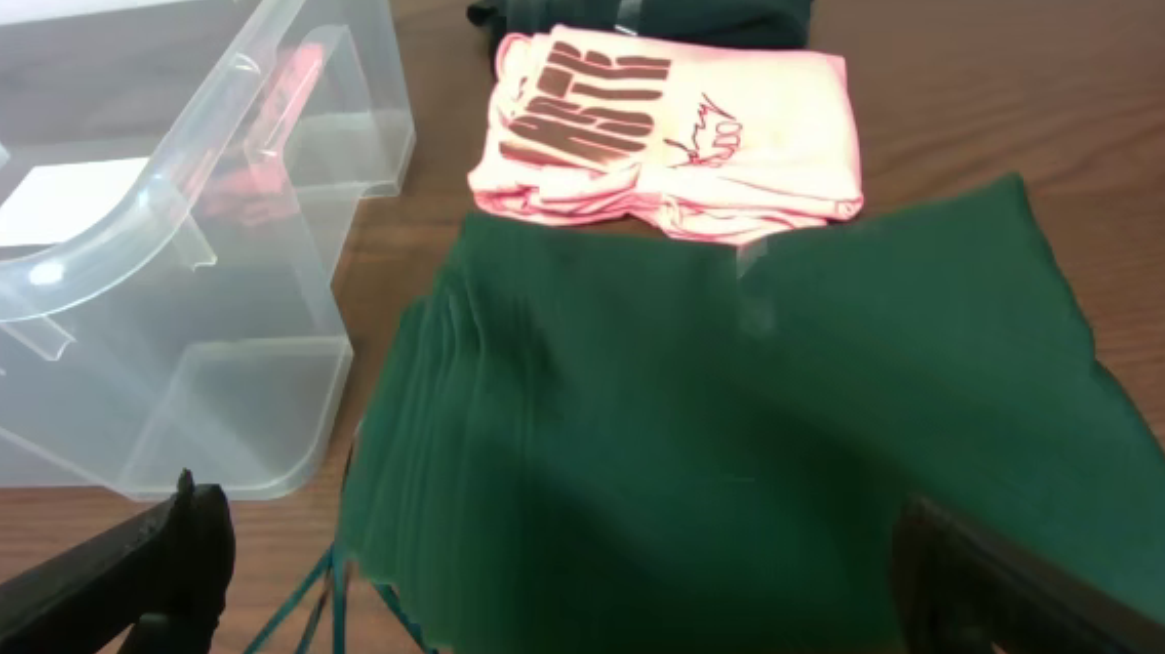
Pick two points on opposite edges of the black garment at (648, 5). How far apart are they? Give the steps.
Actual span: about 22.4 cm
Edge pixels: (468, 11), (810, 1)
Span in pixels = sqrt((810 - 468)^2 + (11 - 1)^2) = 342 px
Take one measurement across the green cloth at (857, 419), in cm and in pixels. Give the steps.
Actual span: about 24.0 cm
Edge pixels: (357, 455), (1128, 400)
Span in pixels = sqrt((1128 - 357)^2 + (455 - 400)^2) = 773 px
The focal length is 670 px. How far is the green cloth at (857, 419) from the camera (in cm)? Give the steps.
Depth = focal length * actual span / span in pixels = 670 * 24.0 / 773 = 20.8 cm
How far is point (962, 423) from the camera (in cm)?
20.7
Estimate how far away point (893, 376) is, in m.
0.218
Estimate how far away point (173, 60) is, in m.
0.496
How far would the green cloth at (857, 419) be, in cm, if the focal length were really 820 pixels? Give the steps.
Depth = focal length * actual span / span in pixels = 820 * 24.0 / 773 = 25.5 cm
